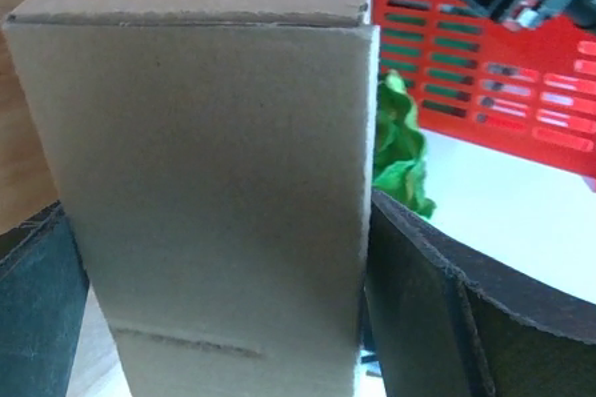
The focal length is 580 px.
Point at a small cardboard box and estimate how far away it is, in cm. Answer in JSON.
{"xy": [195, 40], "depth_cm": 8.9}
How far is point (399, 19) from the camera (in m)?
0.545
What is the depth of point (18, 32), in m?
0.095
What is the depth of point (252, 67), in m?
0.090
